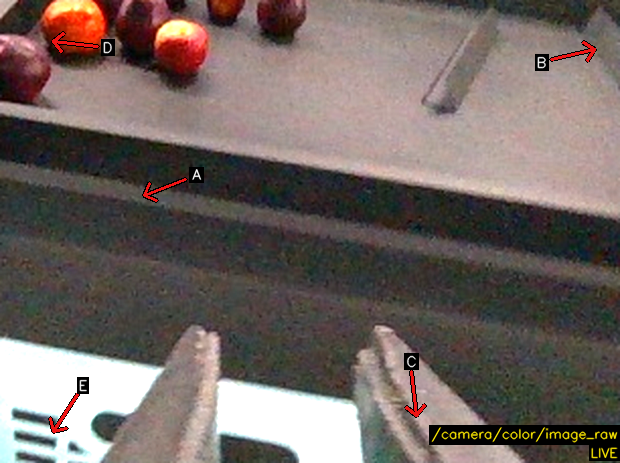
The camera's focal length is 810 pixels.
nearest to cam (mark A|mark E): mark E
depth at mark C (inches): 3
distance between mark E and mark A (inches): 14
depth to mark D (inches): 43
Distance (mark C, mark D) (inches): 44
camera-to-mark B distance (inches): 56
